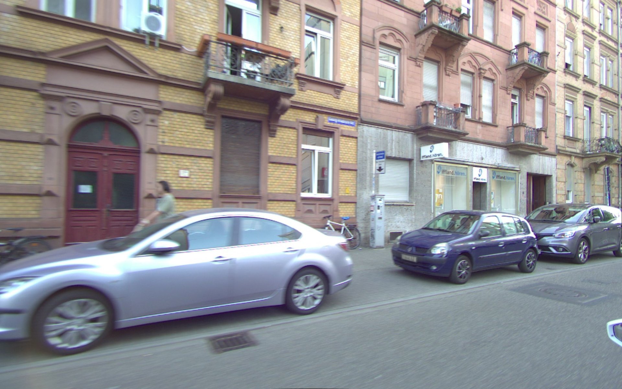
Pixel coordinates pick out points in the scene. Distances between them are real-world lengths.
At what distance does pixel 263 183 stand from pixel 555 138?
17.3m

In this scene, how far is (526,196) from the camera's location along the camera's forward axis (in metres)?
16.9

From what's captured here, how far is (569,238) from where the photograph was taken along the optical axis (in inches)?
346

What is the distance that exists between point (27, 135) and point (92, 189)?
5.15 feet

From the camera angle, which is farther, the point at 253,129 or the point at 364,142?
the point at 364,142

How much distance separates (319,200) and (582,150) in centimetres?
1887

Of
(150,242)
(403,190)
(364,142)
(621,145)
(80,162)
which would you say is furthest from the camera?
(621,145)

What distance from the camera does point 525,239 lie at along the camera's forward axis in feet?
25.0

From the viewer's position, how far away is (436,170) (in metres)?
13.1

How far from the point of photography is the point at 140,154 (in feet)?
25.6

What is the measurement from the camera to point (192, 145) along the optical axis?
836 centimetres

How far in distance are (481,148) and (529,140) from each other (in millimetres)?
4077

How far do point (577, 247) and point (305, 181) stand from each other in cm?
909

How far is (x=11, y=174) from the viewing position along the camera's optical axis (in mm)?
6665

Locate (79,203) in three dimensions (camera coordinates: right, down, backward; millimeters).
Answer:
(-5467, 144, -7448)

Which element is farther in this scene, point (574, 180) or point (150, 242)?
point (574, 180)

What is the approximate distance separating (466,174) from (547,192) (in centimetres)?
703

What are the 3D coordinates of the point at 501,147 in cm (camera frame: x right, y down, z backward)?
(892, -225, -1509)

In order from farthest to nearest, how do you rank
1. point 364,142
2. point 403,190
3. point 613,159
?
1. point 613,159
2. point 403,190
3. point 364,142

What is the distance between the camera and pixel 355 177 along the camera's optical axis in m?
10.9

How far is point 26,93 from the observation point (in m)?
6.73

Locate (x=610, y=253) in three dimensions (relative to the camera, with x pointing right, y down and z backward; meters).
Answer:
(9.71, 1.77, -10.41)

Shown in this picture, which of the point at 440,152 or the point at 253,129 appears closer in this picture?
the point at 253,129
